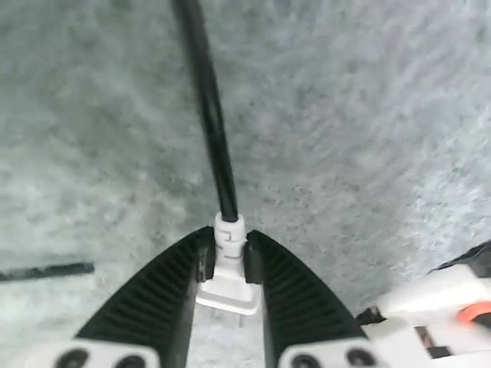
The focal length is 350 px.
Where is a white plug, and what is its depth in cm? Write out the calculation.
Location: (227, 293)
Edge pixels: (225, 309), (245, 226)
Apparent size = √((245 - 225)² + (309 - 226)²) = 85 px
Physical size ≈ 3.1 cm
Distance = focal length × physical size / apparent size = 350 × 3.1 / 85 = 12.8 cm
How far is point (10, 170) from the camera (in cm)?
10.9
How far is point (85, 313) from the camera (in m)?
0.166
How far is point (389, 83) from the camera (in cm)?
11.4
